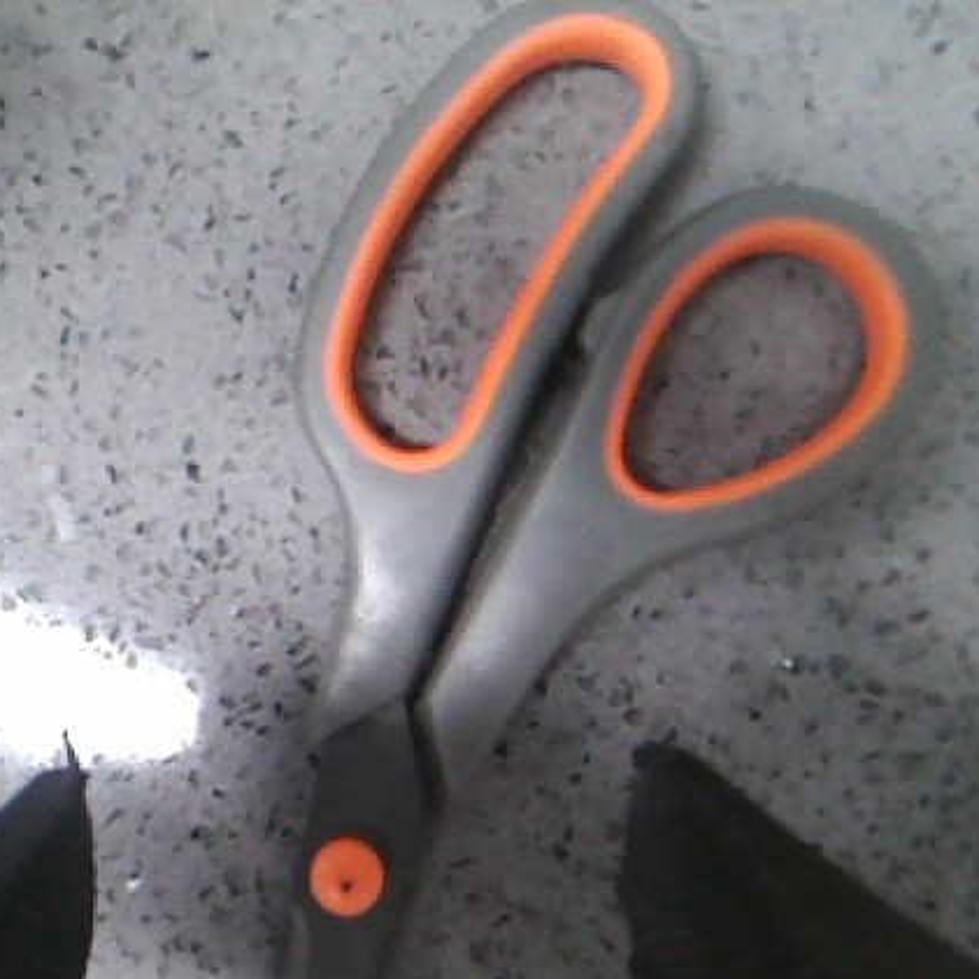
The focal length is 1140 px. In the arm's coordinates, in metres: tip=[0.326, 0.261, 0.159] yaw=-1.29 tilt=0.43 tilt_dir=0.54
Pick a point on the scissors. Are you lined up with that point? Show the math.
Scissors: at (459, 622)
Spot straight below the gripper: (402, 785)
Gap right in the image ~ 0.008 m
Gap up in the image ~ 0.022 m
Image right, in the arm's axes = (cos(yaw), sin(yaw)) = (cos(-1.29), sin(-1.29)) = (0.277, -0.961)
Image up, in the arm's axes = (-sin(yaw), cos(yaw)) = (0.961, 0.277)
Move = gap right * image right + gap up * image up = 0.008 * (0.277, -0.961) + 0.022 * (0.961, 0.277) = (0.023, -0.002) m
New position = tip + move = (0.326, 0.261) + (0.023, -0.002) = (0.349, 0.259) m
Length of the move = sqrt(0.023**2 + (-0.002)**2) = 0.023 m
Lined up (within 0.02 m)? 0.023 >= 0.02, so no
